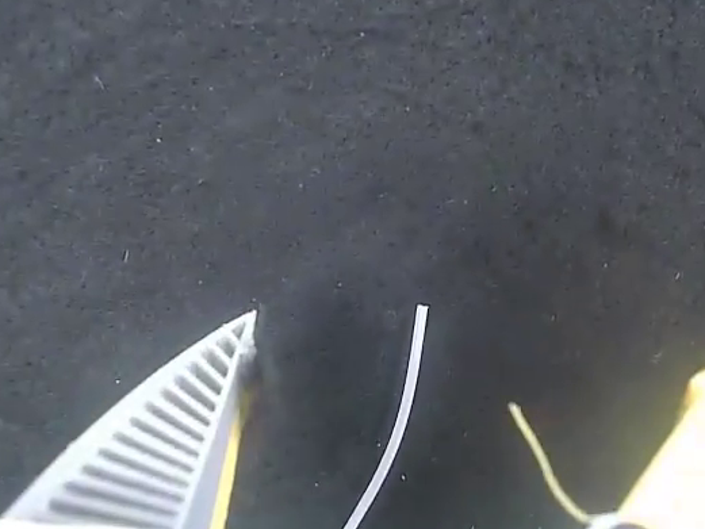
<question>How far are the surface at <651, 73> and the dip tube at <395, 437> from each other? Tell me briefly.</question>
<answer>Estimated: 13.8 cm.</answer>
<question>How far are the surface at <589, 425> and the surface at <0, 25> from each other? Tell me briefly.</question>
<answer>Estimated: 20.6 cm.</answer>
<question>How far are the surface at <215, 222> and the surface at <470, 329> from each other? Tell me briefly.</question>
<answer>Estimated: 8.3 cm.</answer>
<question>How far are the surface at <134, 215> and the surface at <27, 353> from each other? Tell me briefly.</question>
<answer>Estimated: 4.6 cm.</answer>
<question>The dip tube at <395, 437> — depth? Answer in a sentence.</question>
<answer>Its depth is about 18.9 cm.</answer>
